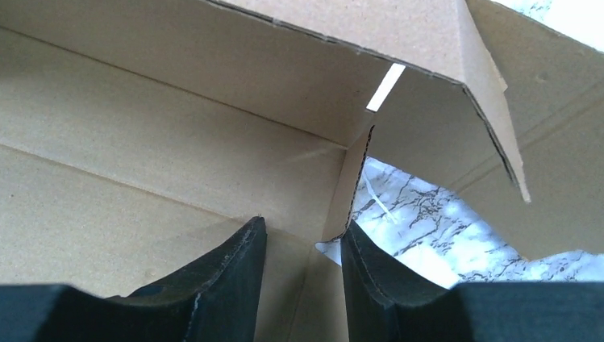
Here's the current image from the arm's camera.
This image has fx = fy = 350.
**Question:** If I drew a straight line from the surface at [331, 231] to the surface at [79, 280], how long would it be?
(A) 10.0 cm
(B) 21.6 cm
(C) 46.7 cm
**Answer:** A

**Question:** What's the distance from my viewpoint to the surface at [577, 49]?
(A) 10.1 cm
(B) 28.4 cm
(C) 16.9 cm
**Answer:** A

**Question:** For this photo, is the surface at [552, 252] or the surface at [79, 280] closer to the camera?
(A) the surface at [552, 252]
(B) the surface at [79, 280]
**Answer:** B

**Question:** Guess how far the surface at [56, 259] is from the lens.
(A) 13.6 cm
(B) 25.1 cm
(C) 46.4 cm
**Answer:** A

